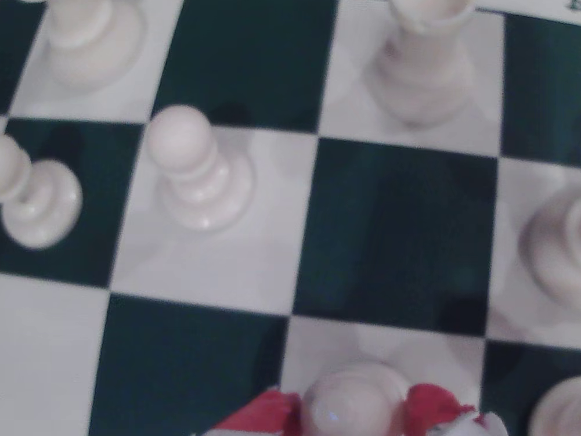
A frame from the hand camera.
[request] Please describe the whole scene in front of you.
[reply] I'm looking down at a chessboard with dark green and white squares. Several white chess pieces stand on it, including pawns, and some are cut off by the edges of the view. My red gripper tips are at the bottom, on either side of a white piece.
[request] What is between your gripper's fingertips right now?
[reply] A white chess piece with a rounded top is between my red fingertips.
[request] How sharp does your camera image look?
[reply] Somewhat soft and grainy
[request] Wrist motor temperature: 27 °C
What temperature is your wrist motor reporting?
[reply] 27 °C
[request] Distance of the cream pawn at (199, 172) from camera < 20 cm? True or false?
[reply] True.
